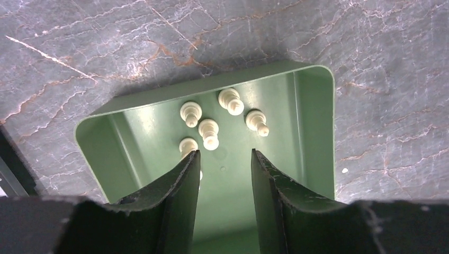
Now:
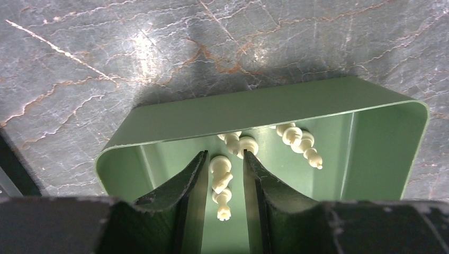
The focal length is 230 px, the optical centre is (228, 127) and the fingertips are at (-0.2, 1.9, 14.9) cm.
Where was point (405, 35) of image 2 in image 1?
[323, 24]
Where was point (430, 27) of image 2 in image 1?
[342, 17]
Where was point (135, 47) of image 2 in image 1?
[107, 50]
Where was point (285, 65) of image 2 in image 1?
[230, 56]
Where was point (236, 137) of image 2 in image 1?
[196, 118]
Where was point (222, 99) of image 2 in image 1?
[180, 85]
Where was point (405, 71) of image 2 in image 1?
[332, 53]
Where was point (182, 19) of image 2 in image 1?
[142, 25]
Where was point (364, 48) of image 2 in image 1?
[293, 37]
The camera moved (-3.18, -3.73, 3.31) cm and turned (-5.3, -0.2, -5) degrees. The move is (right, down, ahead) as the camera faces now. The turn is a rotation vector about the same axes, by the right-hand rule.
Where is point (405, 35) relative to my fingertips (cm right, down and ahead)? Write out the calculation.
In image 1: (323, 24)
Lens distortion: small
Corrected for the turn = (323, 24) rotated by (5.3, 0.2, 5) degrees = (338, 6)
Disparity in x = 338 - 405 = -67 px
Pixels from centre = 338 - 228 = 110 px
Depth = (focal length × move right - pixels from centre × move ahead) / disparity = (230 × (-3.18) - 110 × 3.31) / (-67) = (-731.4 - 364.1) / (-67) = -1095.5 / (-67) = 16.4 cm
Right of the camera ≈ 12.8 cm
Down from the camera ≈ -6.7 cm
Offset = (right, down, depth) - fingertips = (12.8, -6.7, 16.4) - (-0.2, 1.9, 14.9) = (13.0, -8.6, 1.5) cm
Between the fingers? no
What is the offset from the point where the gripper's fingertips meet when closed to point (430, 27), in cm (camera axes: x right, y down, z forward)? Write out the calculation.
In image 1: (342, 17)
Lens distortion: small
Corrected for the turn = (342, 17) rotated by (5.3, 0.2, 5) degrees = (359, 1)
Disparity in x = 359 - 430 = -71 px
Pixels from centre = 359 - 228 = 131 px
Depth = (focal length × move right - pixels from centre × move ahead) / disparity = (230 × (-3.18) - 131 × 3.31) / (-71) = (-731.4 - 433.61) / (-71) = -1165.01 / (-71) = 16.4 cm
Right of the camera ≈ 14.7 cm
Down from the camera ≈ -7.2 cm
Offset = (right, down, depth) - fingertips = (14.7, -7.2, 16.4) - (-0.2, 1.9, 14.9) = (14.9, -9.1, 1.5) cm
Between the fingers? no
